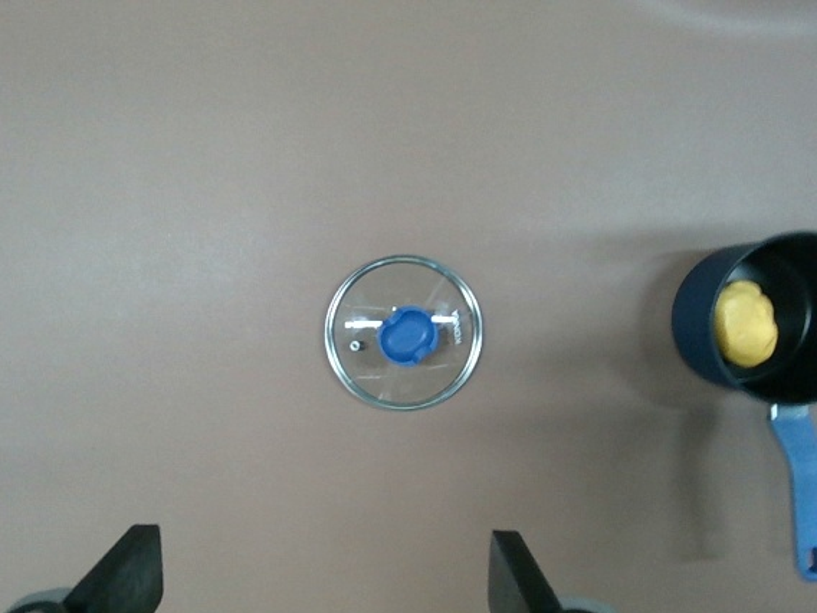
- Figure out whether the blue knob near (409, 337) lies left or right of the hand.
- Right.
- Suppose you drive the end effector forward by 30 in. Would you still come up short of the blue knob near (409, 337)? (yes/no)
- No.
